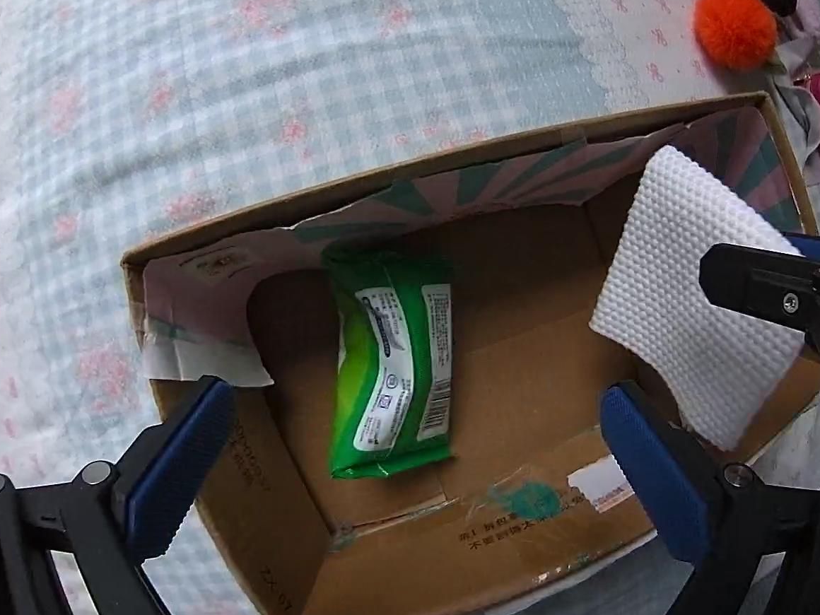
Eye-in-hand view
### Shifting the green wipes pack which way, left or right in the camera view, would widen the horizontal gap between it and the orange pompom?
left

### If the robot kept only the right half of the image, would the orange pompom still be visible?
yes

